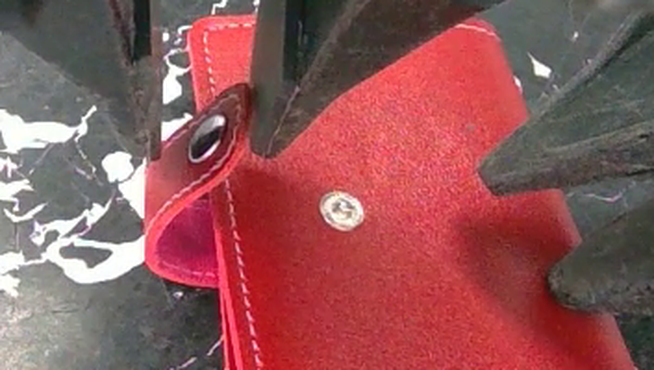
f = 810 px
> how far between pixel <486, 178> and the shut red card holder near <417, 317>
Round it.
Approx. 3cm.
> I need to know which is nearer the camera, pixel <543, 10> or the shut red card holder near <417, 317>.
The shut red card holder near <417, 317>.
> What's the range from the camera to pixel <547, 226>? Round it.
Approx. 17cm.
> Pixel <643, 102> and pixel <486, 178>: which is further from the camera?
Pixel <486, 178>.
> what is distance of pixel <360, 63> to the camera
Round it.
Approx. 10cm.
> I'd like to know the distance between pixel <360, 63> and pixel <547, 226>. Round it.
Approx. 8cm.
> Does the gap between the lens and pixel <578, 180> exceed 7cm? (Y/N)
Y.
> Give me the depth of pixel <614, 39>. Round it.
Approx. 15cm.
